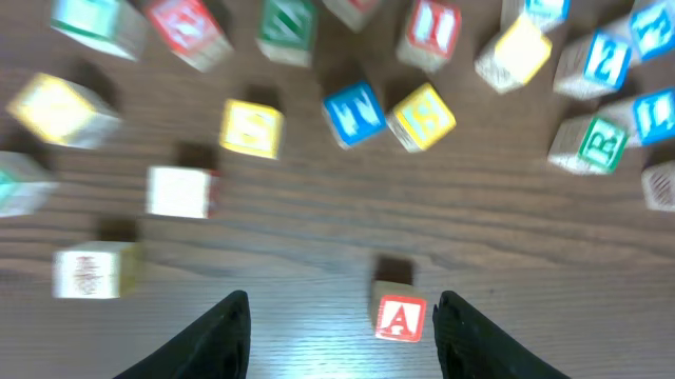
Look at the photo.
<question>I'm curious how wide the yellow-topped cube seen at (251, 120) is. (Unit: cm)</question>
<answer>3.5 centimeters, roughly.</answer>
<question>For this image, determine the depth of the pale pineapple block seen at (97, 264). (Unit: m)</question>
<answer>Approximately 0.204 meters.</answer>
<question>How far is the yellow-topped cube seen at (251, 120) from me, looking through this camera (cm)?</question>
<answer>Close to 20.8 centimeters.</answer>
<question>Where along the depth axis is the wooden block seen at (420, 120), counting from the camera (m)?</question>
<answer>Close to 0.216 meters.</answer>
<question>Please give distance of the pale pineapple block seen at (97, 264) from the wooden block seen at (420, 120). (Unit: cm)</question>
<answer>Roughly 21.6 centimeters in a straight line.</answer>
